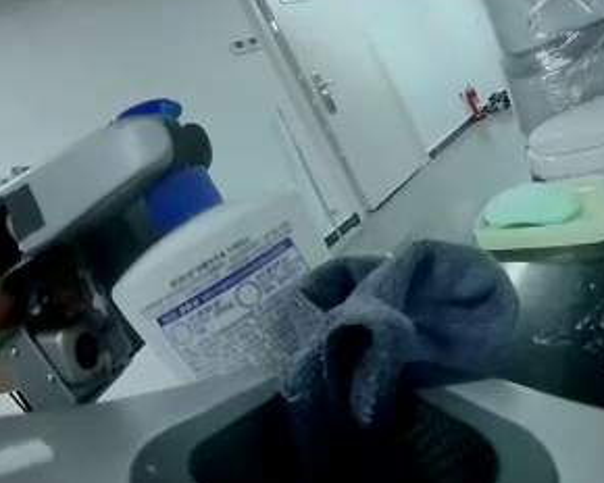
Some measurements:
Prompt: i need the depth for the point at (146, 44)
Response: About 1557 millimetres.

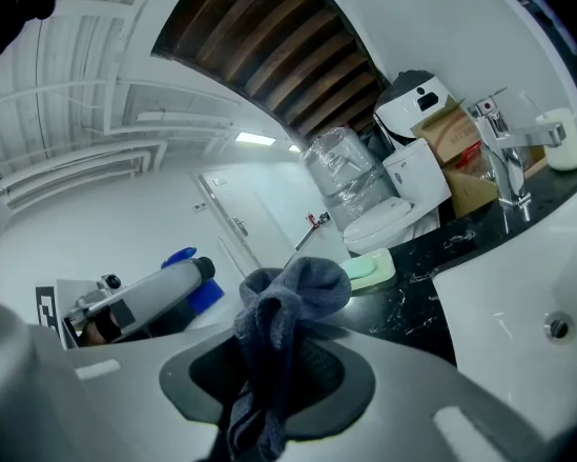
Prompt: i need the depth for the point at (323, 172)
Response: About 1224 millimetres.

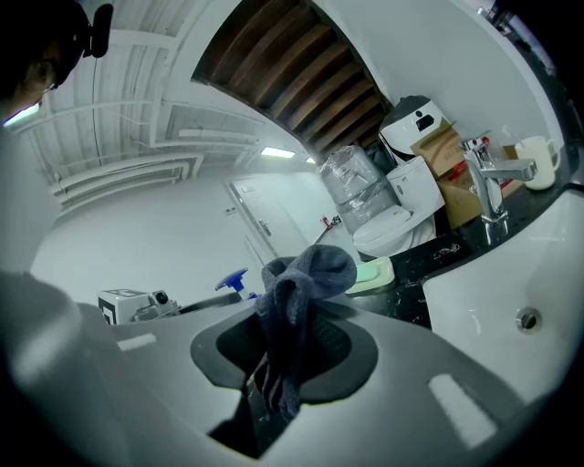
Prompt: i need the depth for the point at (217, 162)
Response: About 2273 millimetres.

